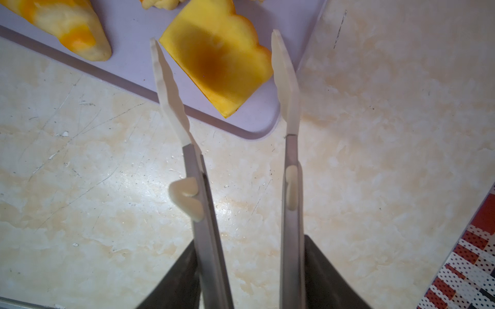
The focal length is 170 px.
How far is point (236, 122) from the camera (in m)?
0.224
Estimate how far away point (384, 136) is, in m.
0.252
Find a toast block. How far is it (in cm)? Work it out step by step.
Location: (219, 61)
Opposite edges: (188, 77), (252, 23)
Size in the image = √((252 − 188)² + (77 − 23)²) = 84 px
Real size ≈ 8.0 cm
Depth = focal length × real size / size in the image = 170 × 8.0 / 84 = 16.2 cm
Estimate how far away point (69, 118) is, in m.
0.205
